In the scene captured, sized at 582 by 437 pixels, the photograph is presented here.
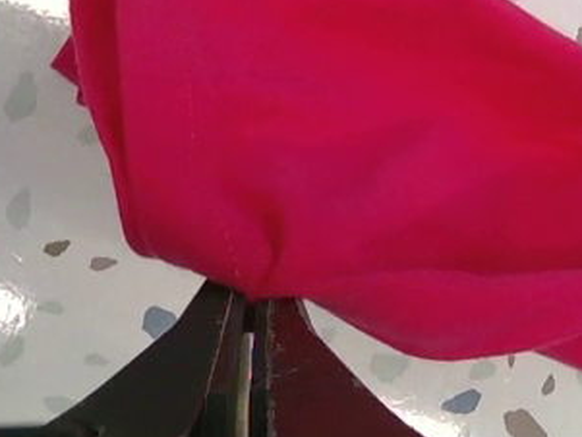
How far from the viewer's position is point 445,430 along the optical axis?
29.9 cm

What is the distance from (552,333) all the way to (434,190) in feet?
0.21

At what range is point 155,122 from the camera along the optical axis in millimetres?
197

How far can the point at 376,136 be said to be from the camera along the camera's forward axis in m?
0.24

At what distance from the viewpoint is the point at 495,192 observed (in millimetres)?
262

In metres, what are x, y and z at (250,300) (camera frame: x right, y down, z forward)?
(-0.006, 0.013, 0.122)

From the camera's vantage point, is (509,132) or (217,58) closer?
(217,58)

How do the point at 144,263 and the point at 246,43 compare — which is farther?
the point at 144,263

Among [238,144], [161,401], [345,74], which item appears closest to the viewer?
[161,401]

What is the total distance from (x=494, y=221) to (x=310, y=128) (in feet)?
0.25

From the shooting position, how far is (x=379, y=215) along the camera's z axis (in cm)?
24.0

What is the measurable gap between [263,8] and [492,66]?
81mm

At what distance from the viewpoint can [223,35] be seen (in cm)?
22.2

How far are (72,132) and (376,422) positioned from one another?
207 mm

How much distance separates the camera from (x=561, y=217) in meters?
0.27

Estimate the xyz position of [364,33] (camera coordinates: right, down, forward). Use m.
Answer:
(0.024, -0.061, 0.242)

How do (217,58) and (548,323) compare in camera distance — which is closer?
(217,58)

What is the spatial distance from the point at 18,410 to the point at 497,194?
18.3 centimetres

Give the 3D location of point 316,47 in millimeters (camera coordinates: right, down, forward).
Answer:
(8, -55, 236)

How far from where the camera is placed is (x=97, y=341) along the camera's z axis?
270 mm

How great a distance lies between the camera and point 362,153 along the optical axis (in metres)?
0.24

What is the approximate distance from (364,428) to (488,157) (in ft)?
0.65

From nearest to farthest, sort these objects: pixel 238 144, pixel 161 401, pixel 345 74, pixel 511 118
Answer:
pixel 161 401 → pixel 238 144 → pixel 345 74 → pixel 511 118
